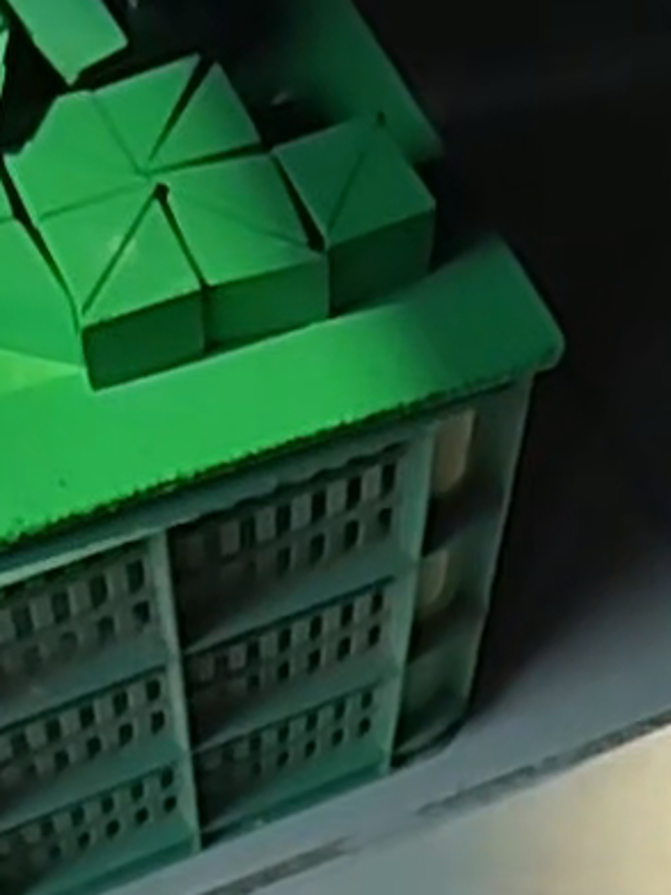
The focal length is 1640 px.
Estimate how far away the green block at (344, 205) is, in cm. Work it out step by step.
Edge pixels: (338, 125), (398, 289)
Actual size ≈ 5.8 cm
Size in the image = sqrt((398 - 338)^2 + (289 - 125)^2) = 175 px
Distance from the camera = focal length * actual size / size in the image = 1640 * 5.8 / 175 = 54.4 cm
